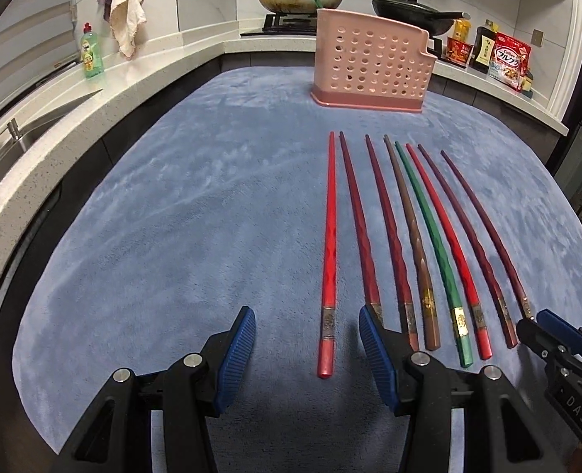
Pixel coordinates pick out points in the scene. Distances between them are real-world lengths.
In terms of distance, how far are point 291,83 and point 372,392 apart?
45.3 centimetres

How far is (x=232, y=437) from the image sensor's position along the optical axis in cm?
9.5

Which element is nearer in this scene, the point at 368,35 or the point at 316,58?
the point at 368,35

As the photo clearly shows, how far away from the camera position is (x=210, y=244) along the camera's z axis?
16.9 cm

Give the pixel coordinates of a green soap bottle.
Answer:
[91, 51]

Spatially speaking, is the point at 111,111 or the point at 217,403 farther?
the point at 111,111

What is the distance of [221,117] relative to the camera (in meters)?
0.297

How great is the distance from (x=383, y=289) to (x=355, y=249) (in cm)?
3.4

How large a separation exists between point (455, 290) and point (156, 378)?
175 mm

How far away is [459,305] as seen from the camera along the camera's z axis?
0.136 meters

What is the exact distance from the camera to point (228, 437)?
9.5cm

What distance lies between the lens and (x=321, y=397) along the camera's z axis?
110 millimetres

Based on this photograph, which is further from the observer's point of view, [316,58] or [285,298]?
[316,58]

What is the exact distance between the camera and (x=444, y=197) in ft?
0.687

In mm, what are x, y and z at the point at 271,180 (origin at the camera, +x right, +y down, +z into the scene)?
(-16, -47, 212)

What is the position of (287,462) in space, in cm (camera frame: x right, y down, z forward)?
(-0.4, 10.9, 8.7)

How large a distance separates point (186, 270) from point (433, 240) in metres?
0.178

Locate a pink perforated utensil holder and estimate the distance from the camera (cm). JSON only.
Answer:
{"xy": [373, 63], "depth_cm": 27.6}

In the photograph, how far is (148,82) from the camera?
1.066 ft

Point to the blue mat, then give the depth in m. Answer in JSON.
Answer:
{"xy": [180, 223], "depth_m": 0.181}
